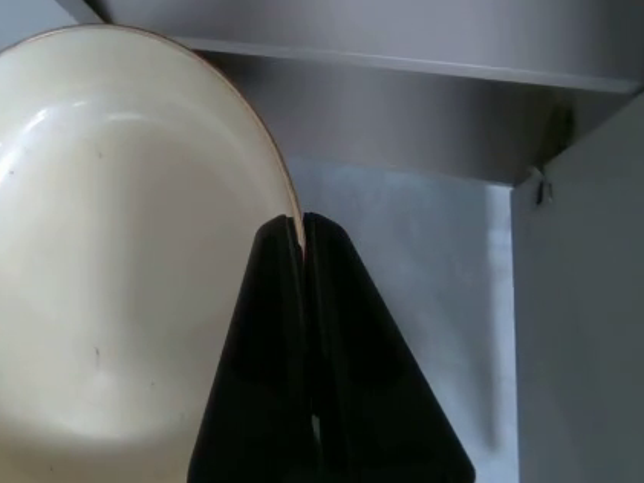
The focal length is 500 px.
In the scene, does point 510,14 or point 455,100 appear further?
point 455,100

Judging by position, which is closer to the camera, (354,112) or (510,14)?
(510,14)

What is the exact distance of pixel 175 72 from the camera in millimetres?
147

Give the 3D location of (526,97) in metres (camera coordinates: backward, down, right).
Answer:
(-0.609, -0.168, 0.235)

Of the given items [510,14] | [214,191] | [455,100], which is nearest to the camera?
[214,191]

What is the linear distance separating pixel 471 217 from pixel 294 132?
287mm

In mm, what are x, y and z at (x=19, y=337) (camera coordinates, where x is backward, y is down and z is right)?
(-163, 34, -107)

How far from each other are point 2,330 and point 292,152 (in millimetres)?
521

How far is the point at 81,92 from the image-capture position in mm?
158

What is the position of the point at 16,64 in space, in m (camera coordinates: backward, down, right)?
(-0.150, -0.058, -0.100)

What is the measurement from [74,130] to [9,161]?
26 millimetres

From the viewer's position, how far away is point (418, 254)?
0.75 meters

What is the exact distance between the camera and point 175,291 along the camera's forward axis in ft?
0.54

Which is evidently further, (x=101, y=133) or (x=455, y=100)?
(x=455, y=100)

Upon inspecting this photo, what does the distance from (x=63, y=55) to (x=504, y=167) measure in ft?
1.81

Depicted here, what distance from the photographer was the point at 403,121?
628mm

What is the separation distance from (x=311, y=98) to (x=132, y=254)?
51.4 cm

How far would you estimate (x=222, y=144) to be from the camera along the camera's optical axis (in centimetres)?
15.7

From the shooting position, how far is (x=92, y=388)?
0.540 ft

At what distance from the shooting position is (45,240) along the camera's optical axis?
167 mm

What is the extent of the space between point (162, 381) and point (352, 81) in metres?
0.54

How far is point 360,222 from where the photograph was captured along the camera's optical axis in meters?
0.76

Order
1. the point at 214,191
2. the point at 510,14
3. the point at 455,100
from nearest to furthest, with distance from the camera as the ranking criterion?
the point at 214,191 → the point at 510,14 → the point at 455,100
